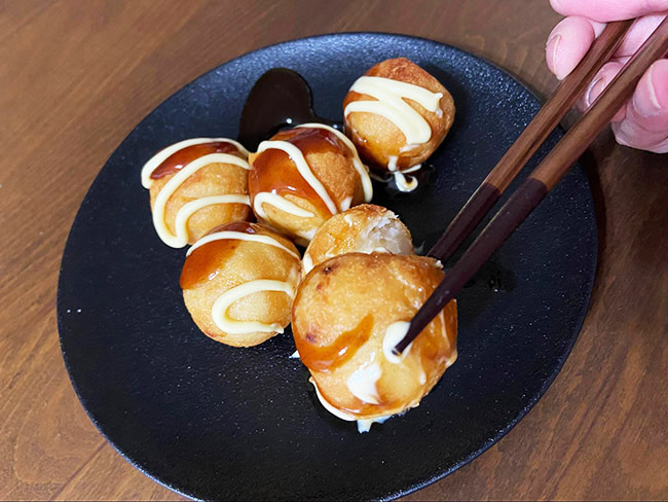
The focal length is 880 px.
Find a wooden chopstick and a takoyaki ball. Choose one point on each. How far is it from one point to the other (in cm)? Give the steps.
Wooden chopstick: pixel (528, 141), depth ≈ 26.2 cm
Takoyaki ball: pixel (370, 331), depth ≈ 23.9 cm
Offset across the image ≈ 7.3 cm
Depth offset = 26.2 - 23.9 = 2.3 cm
Straight-line distance = √(offset across the image² + depth offset²) = √(7.3² + 2.3²) = 7.7 cm
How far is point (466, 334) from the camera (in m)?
0.28
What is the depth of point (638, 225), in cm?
28.9
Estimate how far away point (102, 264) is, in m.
0.32
